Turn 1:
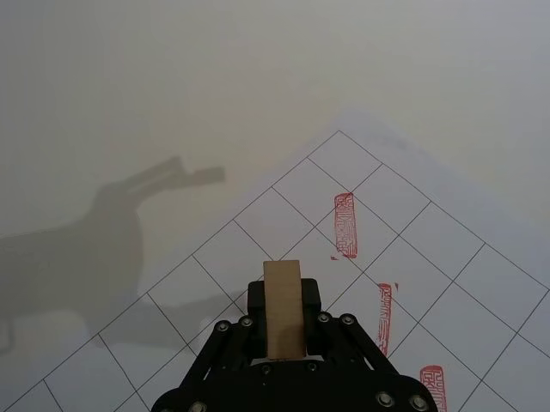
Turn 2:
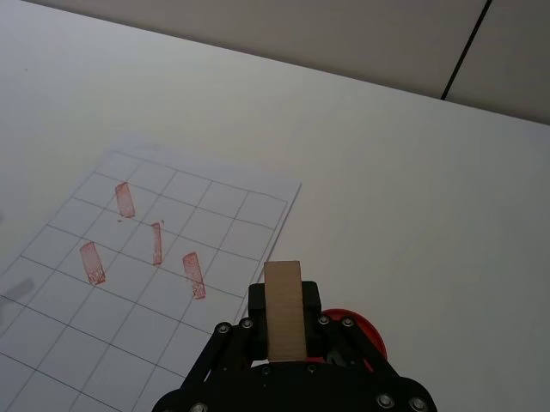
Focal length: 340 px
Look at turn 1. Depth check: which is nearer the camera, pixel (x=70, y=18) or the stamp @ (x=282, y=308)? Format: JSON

{"estimate": "stamp @ (x=282, y=308)"}

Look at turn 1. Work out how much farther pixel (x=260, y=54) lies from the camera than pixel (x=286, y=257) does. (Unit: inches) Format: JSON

{"estimate_in": 1.9}

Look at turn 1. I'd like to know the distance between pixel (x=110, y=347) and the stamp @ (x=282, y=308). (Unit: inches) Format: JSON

{"estimate_in": 3.7}

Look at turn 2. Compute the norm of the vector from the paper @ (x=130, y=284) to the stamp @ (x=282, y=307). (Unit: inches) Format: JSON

{"estimate_in": 6.5}

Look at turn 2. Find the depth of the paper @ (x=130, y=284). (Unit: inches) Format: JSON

{"estimate_in": 10.8}

